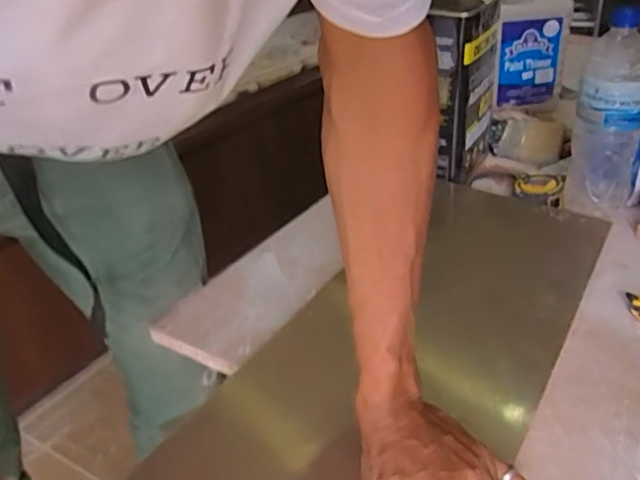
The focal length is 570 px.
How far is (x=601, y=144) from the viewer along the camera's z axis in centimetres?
62.8

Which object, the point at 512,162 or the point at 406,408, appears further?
the point at 512,162

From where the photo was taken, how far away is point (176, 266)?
60.7cm

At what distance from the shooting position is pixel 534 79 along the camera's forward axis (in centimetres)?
98.6

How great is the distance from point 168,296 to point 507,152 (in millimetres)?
551

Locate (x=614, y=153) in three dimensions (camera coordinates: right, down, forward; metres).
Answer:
(0.341, -0.100, 0.618)

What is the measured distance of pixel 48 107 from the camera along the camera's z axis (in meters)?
0.266

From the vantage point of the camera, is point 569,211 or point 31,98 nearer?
point 31,98

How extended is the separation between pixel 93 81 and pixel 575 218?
58.4 cm

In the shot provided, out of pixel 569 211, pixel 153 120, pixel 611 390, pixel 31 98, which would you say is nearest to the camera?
pixel 31 98

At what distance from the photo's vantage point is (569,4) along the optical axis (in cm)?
92.8

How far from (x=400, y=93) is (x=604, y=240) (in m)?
0.426

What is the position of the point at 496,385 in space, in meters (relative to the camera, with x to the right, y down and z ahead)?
(0.154, 0.127, 0.481)

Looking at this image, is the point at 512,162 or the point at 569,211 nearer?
the point at 569,211

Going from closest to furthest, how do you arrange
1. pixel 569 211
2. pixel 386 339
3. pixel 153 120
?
pixel 153 120 < pixel 386 339 < pixel 569 211

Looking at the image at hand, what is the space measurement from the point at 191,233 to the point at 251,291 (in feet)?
0.289

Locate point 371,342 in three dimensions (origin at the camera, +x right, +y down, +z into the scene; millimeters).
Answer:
(37, 70, 392)

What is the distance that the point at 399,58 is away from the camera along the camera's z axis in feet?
1.064

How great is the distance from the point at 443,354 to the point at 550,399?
0.103m

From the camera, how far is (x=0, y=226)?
19.93 inches

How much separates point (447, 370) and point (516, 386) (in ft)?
0.217

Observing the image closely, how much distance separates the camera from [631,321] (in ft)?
1.773

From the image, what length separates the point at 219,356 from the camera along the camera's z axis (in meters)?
0.555
